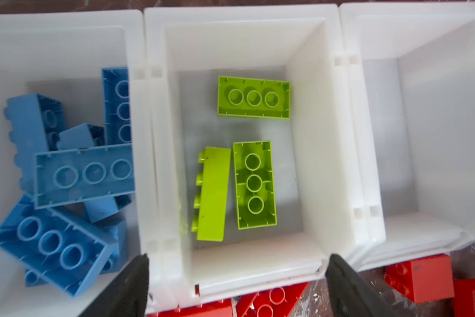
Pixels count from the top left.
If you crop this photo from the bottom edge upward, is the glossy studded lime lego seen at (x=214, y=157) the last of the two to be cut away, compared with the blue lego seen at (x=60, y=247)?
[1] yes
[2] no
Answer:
1
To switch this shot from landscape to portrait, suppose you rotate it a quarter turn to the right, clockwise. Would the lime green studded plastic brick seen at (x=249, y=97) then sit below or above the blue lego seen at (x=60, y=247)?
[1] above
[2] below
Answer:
2
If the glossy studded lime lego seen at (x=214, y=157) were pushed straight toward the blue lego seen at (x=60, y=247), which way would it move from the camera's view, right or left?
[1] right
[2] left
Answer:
2
